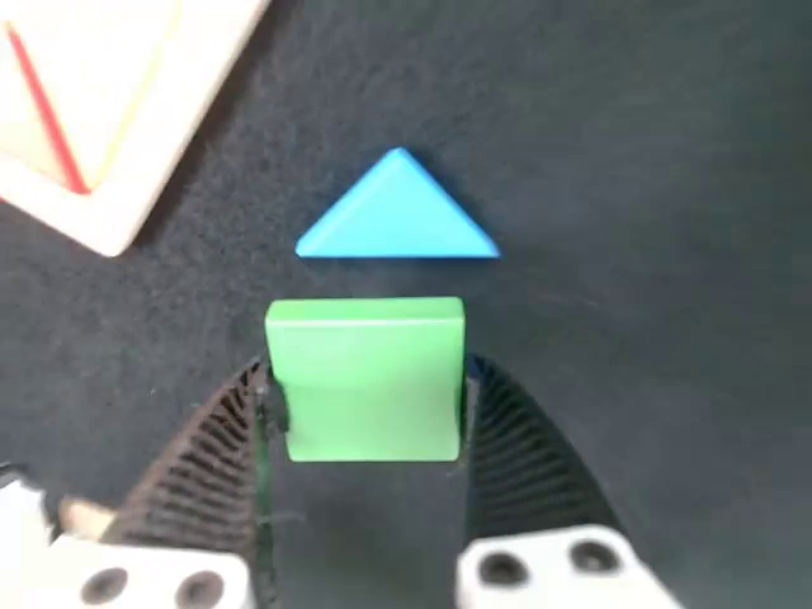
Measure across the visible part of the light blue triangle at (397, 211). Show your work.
True span: about 2.7 cm
Endpoints: (397, 147), (397, 258)
Span in pixels = 258 - 147 = 111 px
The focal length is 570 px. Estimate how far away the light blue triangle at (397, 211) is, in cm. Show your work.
Distance from the camera = focal length * true span / span in pixels = 570 * 2.7 / 111 = 13.9 cm
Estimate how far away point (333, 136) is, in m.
0.140
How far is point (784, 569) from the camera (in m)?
0.213
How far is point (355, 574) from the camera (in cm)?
20.6
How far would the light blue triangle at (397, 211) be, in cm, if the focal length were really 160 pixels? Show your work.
Distance from the camera = focal length * true span / span in pixels = 160 * 2.7 / 111 = 3.9 cm
